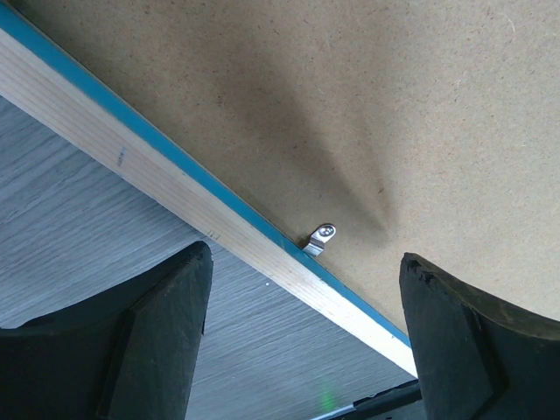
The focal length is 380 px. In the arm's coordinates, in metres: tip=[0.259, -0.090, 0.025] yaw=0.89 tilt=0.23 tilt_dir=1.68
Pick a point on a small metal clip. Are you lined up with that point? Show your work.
Small metal clip: pixel (320, 237)
Going straight down, the gripper lands at: (301, 232)
Error right in the image: about 0.008 m
Error up in the image: about -0.004 m
Image right, in the arm's axes = (cos(yaw), sin(yaw)) = (cos(0.89), sin(0.89)) = (0.629, 0.777)
Image up, in the arm's axes = (-sin(yaw), cos(yaw)) = (-0.777, 0.629)
Move = error right * image right + error up * image up = 0.008 * (0.629, 0.777) + (-0.004) * (-0.777, 0.629) = (0.008, 0.004) m
New position = tip + move = (0.259, -0.090) + (0.008, 0.004) = (0.267, -0.086) m
Length of the move = sqrt(0.008^2 + 0.004^2) = 0.009 m
Lined up (within 0.02 m)? 0.009 < 0.02, so yes
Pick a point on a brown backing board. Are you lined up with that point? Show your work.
Brown backing board: pixel (469, 131)
Going straight down, the gripper lands at: (301, 232)
Error right in the image: about 0.062 m
Error up in the image: about 0.045 m
Image right, in the arm's axes = (cos(yaw), sin(yaw)) = (cos(0.89), sin(0.89)) = (0.629, 0.777)
Image up, in the arm's axes = (-sin(yaw), cos(yaw)) = (-0.777, 0.629)
Move = error right * image right + error up * image up = 0.062 * (0.629, 0.777) + 0.045 * (-0.777, 0.629) = (0.004, 0.076) m
New position = tip + move = (0.259, -0.090) + (0.004, 0.076) = (0.263, -0.014) m
Length of the move = sqrt(0.004^2 + 0.076^2) = 0.076 m
Lined up (within 0.02 m)? 0.076 >= 0.02, so no
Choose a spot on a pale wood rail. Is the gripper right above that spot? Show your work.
Pale wood rail: pixel (163, 175)
Going straight down, the gripper lands at: (301, 232)
Error right in the image: about -0.044 m
Error up in the image: about 0.043 m
Image right, in the arm's axes = (cos(yaw), sin(yaw)) = (cos(0.89), sin(0.89)) = (0.629, 0.777)
Image up, in the arm's axes = (-sin(yaw), cos(yaw)) = (-0.777, 0.629)
Move = error right * image right + error up * image up = -0.044 * (0.629, 0.777) + 0.043 * (-0.777, 0.629) = (-0.061, -0.007) m
New position = tip + move = (0.259, -0.090) + (-0.061, -0.007) = (0.198, -0.097) m
Length of the move = sqrt((-0.061)^2 + (-0.007)^2) = 0.061 m
Lined up (within 0.02 m)? 0.061 >= 0.02, so no
